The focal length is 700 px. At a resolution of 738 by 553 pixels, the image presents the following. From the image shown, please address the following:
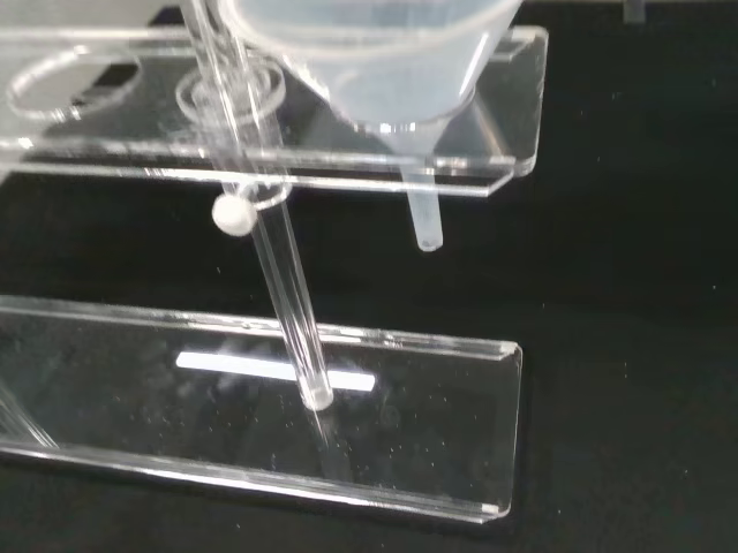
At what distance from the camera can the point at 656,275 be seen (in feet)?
1.314

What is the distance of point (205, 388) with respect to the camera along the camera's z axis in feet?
1.227

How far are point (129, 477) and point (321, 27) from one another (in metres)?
0.241

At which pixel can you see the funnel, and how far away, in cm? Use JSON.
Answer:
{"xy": [379, 69], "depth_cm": 18.0}

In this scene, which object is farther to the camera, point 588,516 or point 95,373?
point 95,373

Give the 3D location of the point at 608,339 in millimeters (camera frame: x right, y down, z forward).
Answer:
(124, 33, 373)

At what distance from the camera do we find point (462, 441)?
335 millimetres

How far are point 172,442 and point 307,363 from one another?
3.24 inches

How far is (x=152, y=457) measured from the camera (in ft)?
1.142

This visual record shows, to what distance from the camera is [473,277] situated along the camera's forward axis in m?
0.415

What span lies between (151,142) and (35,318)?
0.846ft

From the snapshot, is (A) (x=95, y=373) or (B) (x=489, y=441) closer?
(B) (x=489, y=441)

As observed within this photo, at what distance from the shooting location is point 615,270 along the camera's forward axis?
0.407 m

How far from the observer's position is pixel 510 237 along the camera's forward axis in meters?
0.436

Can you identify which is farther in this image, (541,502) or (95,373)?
(95,373)

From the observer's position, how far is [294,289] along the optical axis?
0.300 m

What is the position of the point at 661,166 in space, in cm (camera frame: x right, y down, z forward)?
(19.0, -7.3, 46.8)

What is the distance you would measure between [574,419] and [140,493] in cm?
21.0
